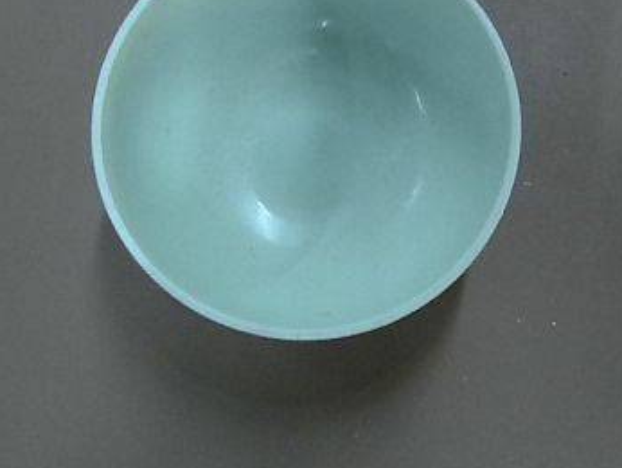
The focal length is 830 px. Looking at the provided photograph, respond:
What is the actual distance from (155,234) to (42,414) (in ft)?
0.282

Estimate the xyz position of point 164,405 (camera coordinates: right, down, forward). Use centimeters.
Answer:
(-5.2, 6.1, 30.9)

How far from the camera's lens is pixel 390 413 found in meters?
0.305

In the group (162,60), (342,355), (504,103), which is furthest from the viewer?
(342,355)

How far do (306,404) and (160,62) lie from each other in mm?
131

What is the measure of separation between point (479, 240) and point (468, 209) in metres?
0.019

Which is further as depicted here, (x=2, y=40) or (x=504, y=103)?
(x=2, y=40)

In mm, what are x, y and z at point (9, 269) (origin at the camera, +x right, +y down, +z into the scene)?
(-110, 12, 317)

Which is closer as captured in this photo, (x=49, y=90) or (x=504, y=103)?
(x=504, y=103)

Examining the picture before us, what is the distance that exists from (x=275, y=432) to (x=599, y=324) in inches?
4.89

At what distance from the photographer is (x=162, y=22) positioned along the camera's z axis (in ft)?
0.903

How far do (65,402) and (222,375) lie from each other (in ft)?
0.184

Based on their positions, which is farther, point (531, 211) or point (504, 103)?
point (531, 211)

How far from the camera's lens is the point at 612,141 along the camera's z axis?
1.019ft

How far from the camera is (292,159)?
0.312 m

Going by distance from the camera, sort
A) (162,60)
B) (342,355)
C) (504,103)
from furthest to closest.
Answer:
(342,355), (162,60), (504,103)

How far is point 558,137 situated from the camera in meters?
0.312

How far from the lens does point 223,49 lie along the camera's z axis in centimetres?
30.0

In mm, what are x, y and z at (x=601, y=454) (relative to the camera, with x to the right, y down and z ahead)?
(104, 79, 299)

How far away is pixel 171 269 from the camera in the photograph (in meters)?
0.267

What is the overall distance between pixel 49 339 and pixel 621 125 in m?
0.228

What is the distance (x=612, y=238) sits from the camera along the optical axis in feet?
1.006

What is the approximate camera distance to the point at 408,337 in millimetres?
307
